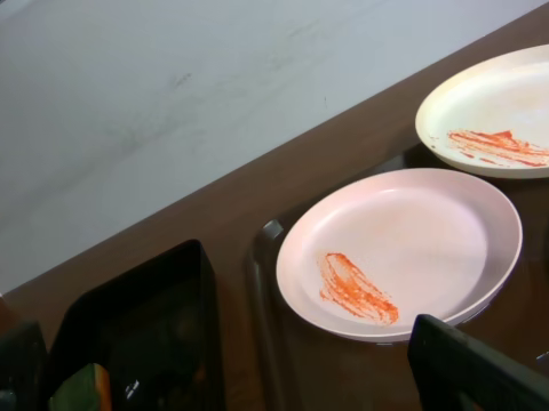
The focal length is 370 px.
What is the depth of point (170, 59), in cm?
54.6
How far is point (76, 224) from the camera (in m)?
0.662
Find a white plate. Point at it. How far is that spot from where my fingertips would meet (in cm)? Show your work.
Where the fingertips would meet: pixel (226, 337), depth ≈ 9.5 cm
White plate: pixel (420, 223), depth ≈ 32.5 cm
Forward = object depth - fingertip depth = 32.5 - 9.5 = 23.0 cm
Right of the fingertips ≈ 16.9 cm
Down from the fingertips ≈ -1.9 cm
Straight-line distance = √(forward² + right² + down²) = √(23.0² + 16.9² + (-1.9)²) = 28.6 cm
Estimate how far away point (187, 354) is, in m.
0.345
